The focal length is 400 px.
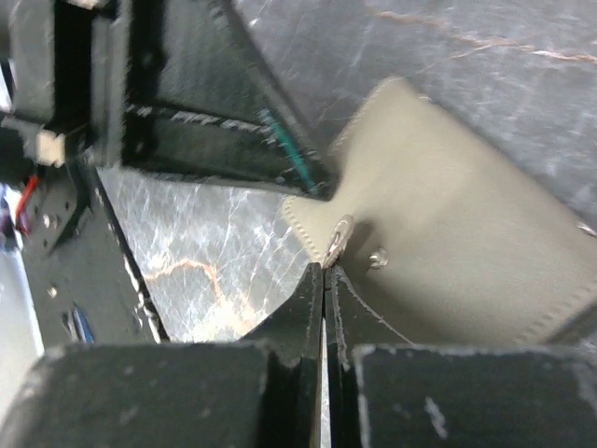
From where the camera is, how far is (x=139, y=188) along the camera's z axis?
0.278 metres

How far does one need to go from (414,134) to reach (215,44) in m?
0.076

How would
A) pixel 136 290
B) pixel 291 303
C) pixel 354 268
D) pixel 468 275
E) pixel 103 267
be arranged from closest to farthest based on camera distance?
pixel 291 303, pixel 468 275, pixel 354 268, pixel 136 290, pixel 103 267

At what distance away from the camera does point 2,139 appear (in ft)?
1.080

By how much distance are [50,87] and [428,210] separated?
122 mm

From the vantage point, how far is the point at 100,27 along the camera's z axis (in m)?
0.120

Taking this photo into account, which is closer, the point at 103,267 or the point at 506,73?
the point at 506,73

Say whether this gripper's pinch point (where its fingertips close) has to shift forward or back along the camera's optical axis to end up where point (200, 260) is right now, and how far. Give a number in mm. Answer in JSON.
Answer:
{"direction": "forward", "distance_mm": 79}

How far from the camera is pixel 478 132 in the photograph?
0.465 feet

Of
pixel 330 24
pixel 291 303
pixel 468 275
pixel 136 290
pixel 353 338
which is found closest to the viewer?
pixel 353 338

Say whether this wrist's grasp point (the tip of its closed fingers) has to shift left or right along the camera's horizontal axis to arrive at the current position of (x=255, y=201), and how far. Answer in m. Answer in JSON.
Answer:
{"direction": "left", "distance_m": 0.032}

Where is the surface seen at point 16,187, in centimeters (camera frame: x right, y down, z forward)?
(-23.7, -3.1, 35.7)

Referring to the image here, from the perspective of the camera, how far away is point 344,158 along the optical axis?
16.7cm

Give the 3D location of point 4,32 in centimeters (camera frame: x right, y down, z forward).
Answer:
(-8.6, -5.6, 12.5)

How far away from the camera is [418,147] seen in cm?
14.7

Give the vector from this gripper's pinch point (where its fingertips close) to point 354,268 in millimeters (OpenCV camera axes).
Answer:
(12, -1, 2)

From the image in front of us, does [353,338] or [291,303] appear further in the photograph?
[291,303]

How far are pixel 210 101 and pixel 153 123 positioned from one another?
21mm

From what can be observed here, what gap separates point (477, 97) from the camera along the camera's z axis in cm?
14.4

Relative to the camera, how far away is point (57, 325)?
0.307 m

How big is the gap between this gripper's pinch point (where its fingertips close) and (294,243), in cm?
4.1

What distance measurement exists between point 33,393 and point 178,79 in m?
0.122

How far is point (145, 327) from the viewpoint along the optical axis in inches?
9.81

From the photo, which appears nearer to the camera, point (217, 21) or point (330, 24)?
point (217, 21)

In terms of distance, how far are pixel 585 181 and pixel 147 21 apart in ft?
0.470

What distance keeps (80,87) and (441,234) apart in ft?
0.405

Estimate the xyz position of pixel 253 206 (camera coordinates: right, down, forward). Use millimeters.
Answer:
(-22, -9, 208)
